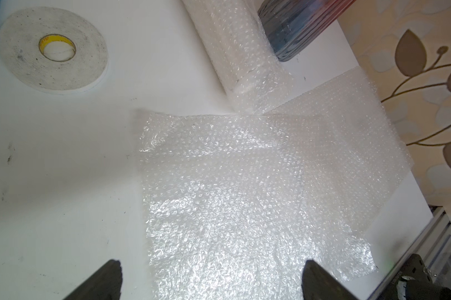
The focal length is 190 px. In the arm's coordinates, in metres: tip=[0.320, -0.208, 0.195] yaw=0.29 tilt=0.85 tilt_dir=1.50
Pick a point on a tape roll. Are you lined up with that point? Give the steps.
Tape roll: at (52, 49)
Spot straight below the gripper: (164, 242)
Offset right in the image ~ -0.172 m
Offset up in the image ~ 0.240 m
Image right, in the arm's axes = (cos(yaw), sin(yaw)) = (cos(0.29), sin(0.29)) = (0.958, 0.286)
Image up, in the arm's axes = (-sin(yaw), cos(yaw)) = (-0.286, 0.958)
Move = offset right * image right + offset up * image up = -0.172 * (0.958, 0.286) + 0.240 * (-0.286, 0.958) = (-0.233, 0.181) m
Goal = tip + move = (0.320, -0.208) + (-0.233, 0.181) = (0.087, -0.027) m
Distance to move = sqrt((-0.233)**2 + 0.181**2) = 0.295 m
Lined up (within 0.02 m)? 0.295 >= 0.02, so no
